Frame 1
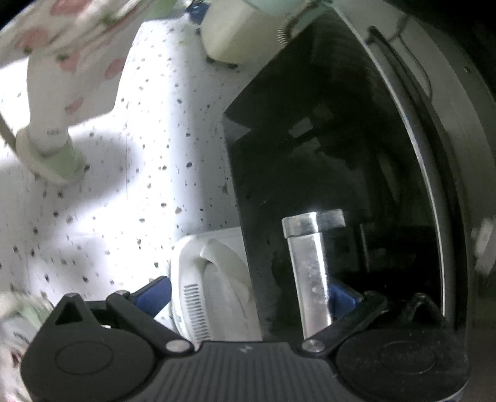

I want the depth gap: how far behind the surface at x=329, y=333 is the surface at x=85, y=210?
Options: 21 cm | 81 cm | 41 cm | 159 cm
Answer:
41 cm
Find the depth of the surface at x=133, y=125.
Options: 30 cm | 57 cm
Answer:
57 cm
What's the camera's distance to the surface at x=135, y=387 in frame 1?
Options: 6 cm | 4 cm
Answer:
4 cm
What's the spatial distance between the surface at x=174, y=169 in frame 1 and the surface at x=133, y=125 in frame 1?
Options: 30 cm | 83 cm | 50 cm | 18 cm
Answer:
18 cm
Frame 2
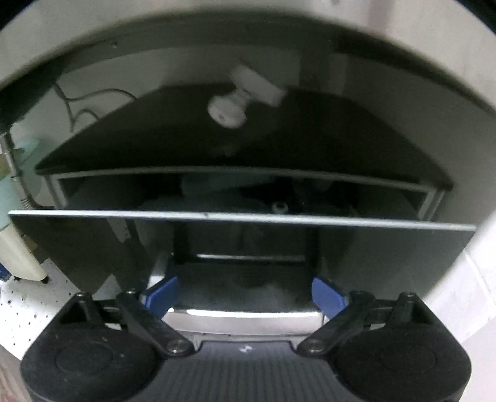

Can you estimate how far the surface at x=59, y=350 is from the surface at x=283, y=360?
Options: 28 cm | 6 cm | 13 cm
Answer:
6 cm
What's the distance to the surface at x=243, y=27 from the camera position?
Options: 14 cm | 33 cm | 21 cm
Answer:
14 cm
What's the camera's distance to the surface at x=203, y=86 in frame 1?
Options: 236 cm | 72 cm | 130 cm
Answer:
72 cm
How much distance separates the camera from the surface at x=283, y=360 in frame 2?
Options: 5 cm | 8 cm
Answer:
5 cm
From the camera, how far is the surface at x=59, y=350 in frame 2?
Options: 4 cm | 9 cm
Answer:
4 cm
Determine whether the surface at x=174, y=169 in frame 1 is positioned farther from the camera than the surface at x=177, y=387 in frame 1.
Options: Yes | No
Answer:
Yes
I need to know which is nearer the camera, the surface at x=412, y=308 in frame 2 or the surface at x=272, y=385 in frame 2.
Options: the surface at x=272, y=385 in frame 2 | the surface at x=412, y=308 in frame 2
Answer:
the surface at x=272, y=385 in frame 2
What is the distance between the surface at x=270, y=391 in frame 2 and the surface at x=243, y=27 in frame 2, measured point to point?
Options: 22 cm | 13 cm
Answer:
22 cm
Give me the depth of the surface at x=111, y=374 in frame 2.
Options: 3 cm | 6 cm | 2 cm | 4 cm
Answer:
4 cm
